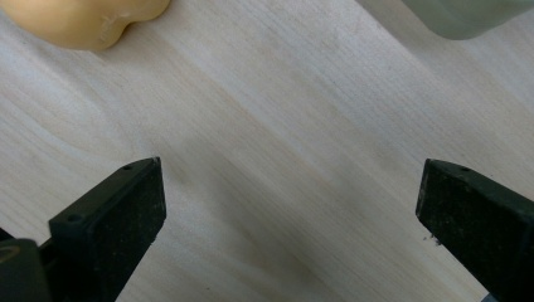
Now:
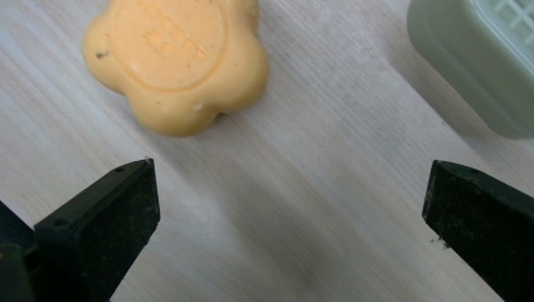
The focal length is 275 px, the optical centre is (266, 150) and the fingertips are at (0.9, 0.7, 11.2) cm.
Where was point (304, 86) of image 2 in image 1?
out of view
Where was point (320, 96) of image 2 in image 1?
[241, 4]
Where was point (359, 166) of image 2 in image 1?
[291, 80]
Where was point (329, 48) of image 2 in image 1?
out of view
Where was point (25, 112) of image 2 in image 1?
out of view
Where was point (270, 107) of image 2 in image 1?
[187, 20]
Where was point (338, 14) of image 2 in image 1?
out of view
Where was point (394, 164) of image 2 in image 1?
[330, 75]
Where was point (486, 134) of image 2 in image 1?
[425, 35]
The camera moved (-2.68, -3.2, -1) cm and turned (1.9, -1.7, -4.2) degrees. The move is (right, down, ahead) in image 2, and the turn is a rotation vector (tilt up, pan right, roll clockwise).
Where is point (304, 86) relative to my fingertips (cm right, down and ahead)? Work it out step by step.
Same point in image 1: out of view, so can't triangulate
Depth: about 12.3 cm
Right of the camera = (x - centre x) * depth / focal length = (304 - 266) * 12.3 / 275 = 1.7 cm
Down from the camera = (y - centre y) * depth / focal length = (86 - 150) * 12.3 / 275 = -2.9 cm
From the fingertips = (right, down, depth) - fingertips = (1.7, -2.9, 12.3) - (0.9, 0.7, 11.2) = (0.8, -3.6, 1.1) cm
Would closing now pinch that exact spot? no
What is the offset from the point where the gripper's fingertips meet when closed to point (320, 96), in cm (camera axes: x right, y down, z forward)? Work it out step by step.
Same point in image 1: (241, 4)
Lens distortion: small
With the camera's turn undone = (241, 4) rotated by (-1.9, 1.7, 4.2) degrees = (260, 15)
Shift in y = 15 - 96 = -81 px
Pixels from centre = 15 - 150 = -135 px
Depth = (focal length * move down - pixels from centre * move ahead) / shift = (275 * (-3.2) - (-135) * (-1)) / (-81) = (-880 - 135) / (-81) = -1015 / (-81) = 12.5 cm
Right of the camera = (x - centre x) * depth / focal length = (320 - 266) * 12.5 / 275 = 2.5 cm
Down from the camera = (y - centre y) * depth / focal length = (96 - 150) * 12.5 / 275 = -2.5 cm
From the fingertips = (right, down, depth) - fingertips = (2.5, -2.5, 12.5) - (0.9, 0.7, 11.2) = (1.6, -3.2, 1.3) cm
Would closing now pinch that exact spot? no
